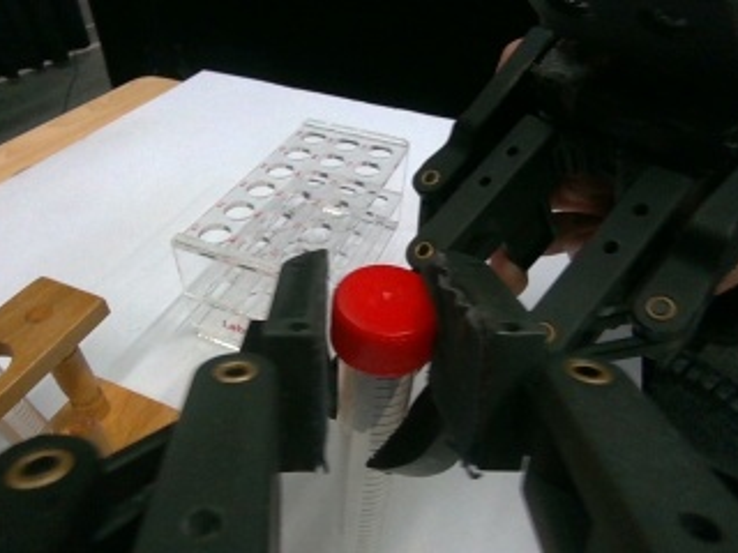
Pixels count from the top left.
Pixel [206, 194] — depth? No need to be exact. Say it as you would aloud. Sixteen inches
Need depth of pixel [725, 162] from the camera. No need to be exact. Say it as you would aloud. Four inches
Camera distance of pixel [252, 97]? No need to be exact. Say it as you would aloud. Twenty-two inches
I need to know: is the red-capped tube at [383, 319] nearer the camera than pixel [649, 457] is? No
